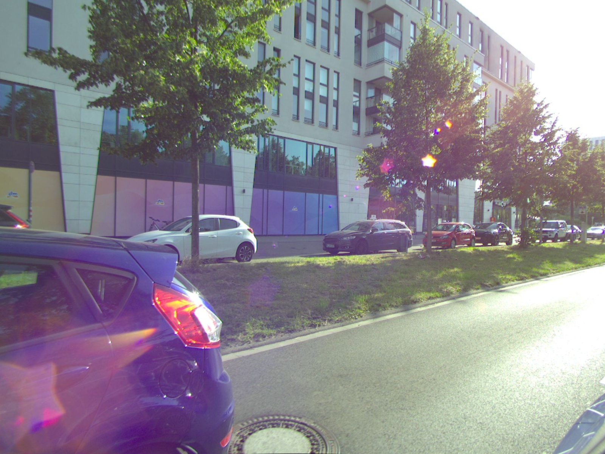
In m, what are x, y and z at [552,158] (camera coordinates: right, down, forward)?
(13.98, -3.69, 21.11)

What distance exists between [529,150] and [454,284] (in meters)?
17.1

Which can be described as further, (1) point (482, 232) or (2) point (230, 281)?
(1) point (482, 232)

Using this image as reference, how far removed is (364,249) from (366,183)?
263 centimetres

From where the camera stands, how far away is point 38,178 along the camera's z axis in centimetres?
1748

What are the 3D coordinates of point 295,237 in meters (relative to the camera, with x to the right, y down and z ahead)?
(-0.46, 0.67, 25.43)

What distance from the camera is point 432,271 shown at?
10.7m

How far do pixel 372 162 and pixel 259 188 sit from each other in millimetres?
11851

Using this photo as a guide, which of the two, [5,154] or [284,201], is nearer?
[5,154]

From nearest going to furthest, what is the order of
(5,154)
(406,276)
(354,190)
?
(406,276)
(5,154)
(354,190)

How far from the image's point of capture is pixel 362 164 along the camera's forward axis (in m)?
15.7

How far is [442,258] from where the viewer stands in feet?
46.9

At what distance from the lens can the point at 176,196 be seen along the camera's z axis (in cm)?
2184

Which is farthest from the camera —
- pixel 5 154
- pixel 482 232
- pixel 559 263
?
pixel 482 232

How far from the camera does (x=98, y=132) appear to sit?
18.9 meters

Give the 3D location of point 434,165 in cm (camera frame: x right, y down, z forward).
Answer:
(488, -219, 1389)

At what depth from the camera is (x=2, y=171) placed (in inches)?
655

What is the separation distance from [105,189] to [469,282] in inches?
704

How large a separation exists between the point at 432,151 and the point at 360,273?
859 centimetres

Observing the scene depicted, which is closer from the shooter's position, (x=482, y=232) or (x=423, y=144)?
(x=423, y=144)

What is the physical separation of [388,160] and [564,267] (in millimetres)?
7105

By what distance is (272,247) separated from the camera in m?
18.0

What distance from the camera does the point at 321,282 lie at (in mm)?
8418
